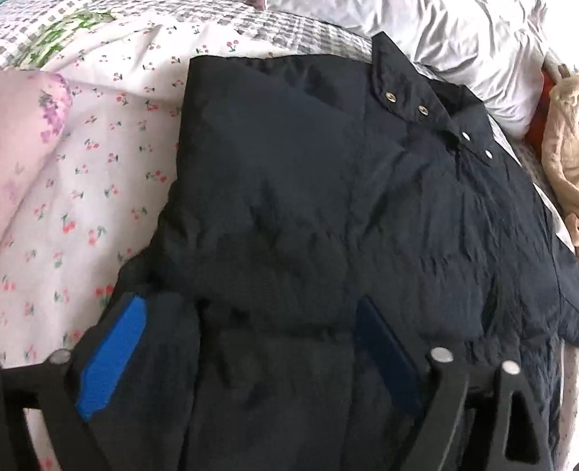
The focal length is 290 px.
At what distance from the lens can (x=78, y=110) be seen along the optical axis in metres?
0.21

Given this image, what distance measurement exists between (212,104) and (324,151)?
4.13 inches

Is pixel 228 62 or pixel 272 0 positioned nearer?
pixel 228 62

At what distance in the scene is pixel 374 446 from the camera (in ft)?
0.54

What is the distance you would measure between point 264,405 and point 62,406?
0.14 m

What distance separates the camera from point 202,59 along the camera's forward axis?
22.0cm

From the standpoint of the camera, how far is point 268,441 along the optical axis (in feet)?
0.50

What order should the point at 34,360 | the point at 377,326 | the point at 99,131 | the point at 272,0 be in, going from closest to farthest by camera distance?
the point at 377,326, the point at 34,360, the point at 99,131, the point at 272,0

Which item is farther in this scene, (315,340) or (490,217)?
(490,217)

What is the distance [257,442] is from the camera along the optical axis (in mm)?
149

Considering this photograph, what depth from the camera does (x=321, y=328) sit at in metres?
0.20

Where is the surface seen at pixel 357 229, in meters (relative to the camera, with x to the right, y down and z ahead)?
(0.056, -0.005, 0.230)

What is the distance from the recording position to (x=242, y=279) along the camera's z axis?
189mm

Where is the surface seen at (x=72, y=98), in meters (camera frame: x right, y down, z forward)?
(-0.219, -0.142, 0.204)

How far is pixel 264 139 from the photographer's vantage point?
0.739 feet

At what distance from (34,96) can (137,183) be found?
0.13 metres

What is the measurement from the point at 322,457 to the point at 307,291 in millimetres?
125
